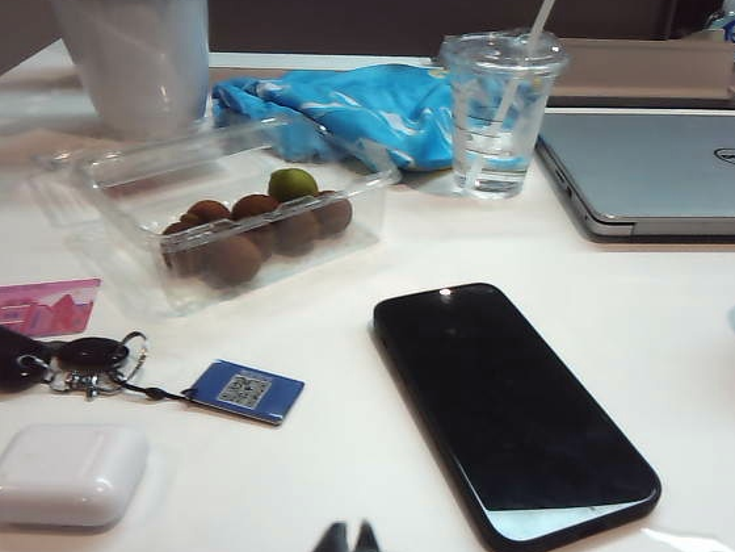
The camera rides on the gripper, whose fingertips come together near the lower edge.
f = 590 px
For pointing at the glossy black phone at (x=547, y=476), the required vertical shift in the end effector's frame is down.
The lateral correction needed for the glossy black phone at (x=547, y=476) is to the right.
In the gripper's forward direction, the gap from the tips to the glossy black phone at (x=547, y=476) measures 12.1 centimeters.
